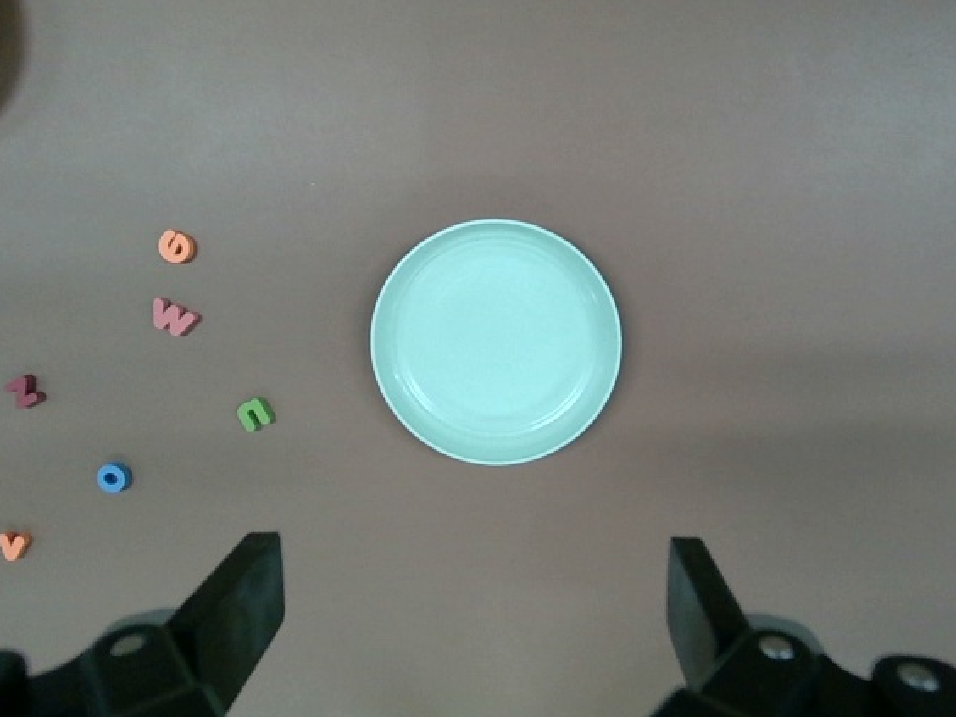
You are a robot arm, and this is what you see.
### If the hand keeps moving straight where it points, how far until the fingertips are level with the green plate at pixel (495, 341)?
376mm

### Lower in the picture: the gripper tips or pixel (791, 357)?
the gripper tips

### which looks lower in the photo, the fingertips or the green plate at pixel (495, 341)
the fingertips

